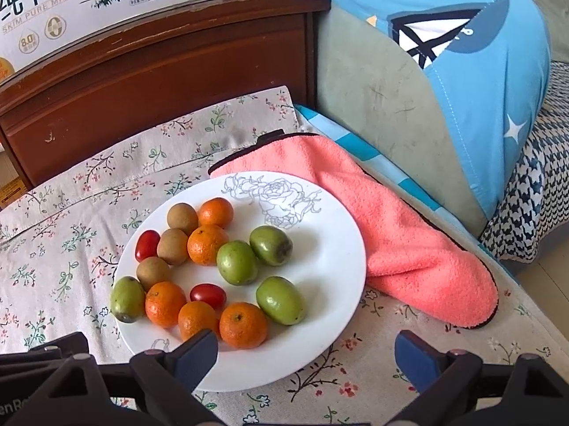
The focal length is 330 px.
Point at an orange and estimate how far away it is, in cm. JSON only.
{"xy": [243, 321], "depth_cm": 19.9}
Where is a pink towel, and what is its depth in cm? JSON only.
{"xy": [414, 262], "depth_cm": 22.6}
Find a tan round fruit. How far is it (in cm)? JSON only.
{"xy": [172, 250], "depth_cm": 24.8}
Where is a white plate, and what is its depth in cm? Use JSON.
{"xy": [326, 266], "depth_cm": 24.6}
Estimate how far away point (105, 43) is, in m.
0.258
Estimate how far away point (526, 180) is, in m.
0.298
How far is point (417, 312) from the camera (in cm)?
23.6
